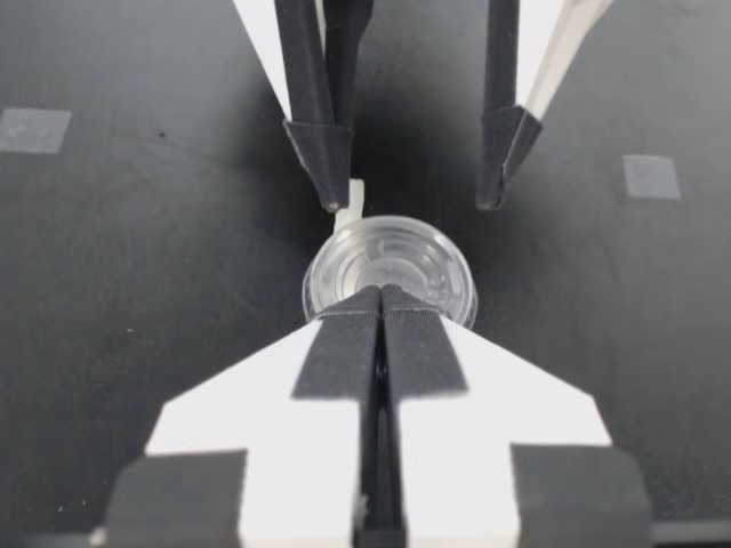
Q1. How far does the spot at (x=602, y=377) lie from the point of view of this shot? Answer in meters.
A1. 0.218

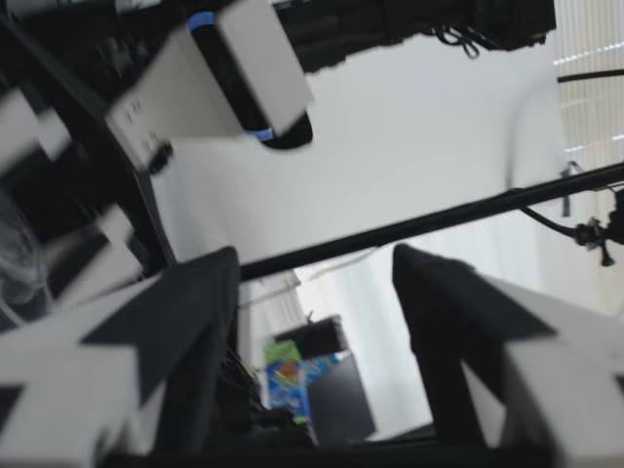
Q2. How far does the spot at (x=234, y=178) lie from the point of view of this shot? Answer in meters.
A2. 0.879

